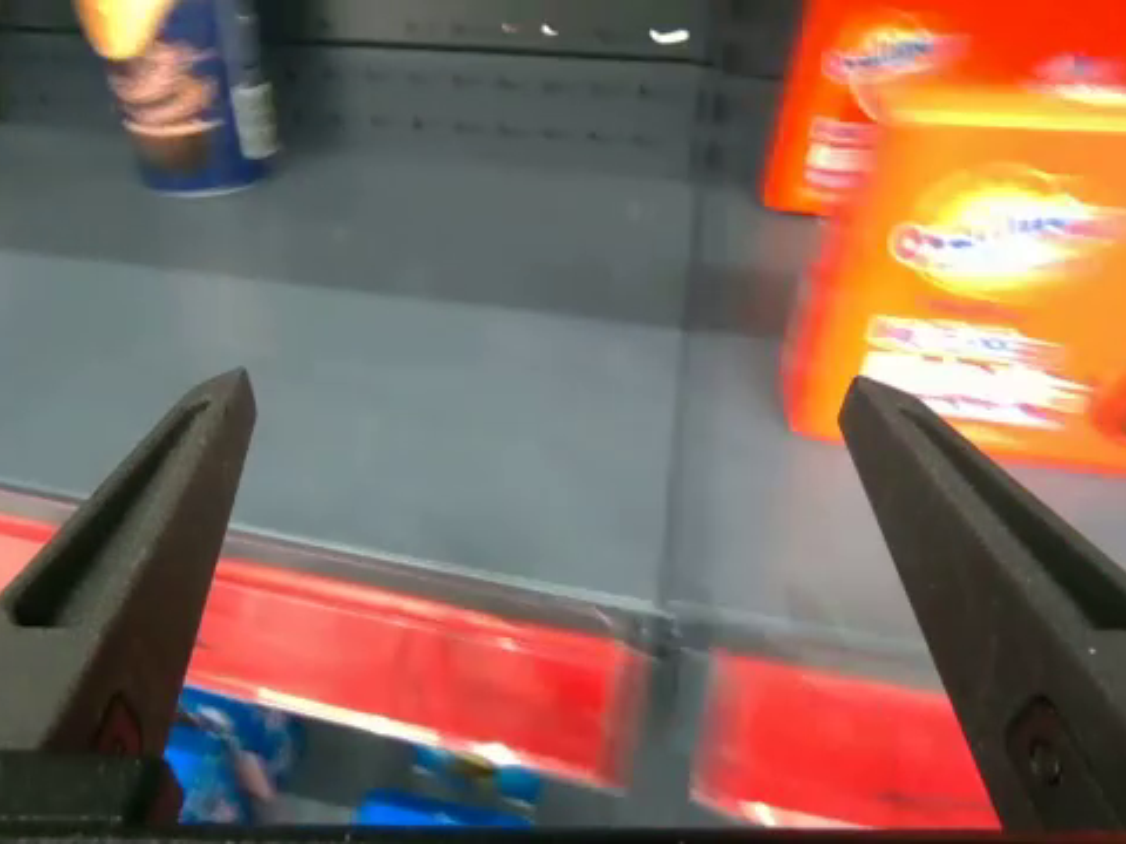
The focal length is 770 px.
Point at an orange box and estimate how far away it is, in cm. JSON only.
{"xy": [1030, 289], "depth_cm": 20.0}
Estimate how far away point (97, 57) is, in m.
0.45
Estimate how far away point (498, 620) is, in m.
0.20
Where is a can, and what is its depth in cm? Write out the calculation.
Location: (177, 45)
Opposite edges: (117, 103), (262, 72)
Span in the image = sqrt((262 - 117)^2 + (103 - 72)^2) = 148 px
Real span ≈ 7.1 cm
Depth = focal length * real span / span in the image = 770 * 7.1 / 148 = 36.9 cm
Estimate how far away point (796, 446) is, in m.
0.24
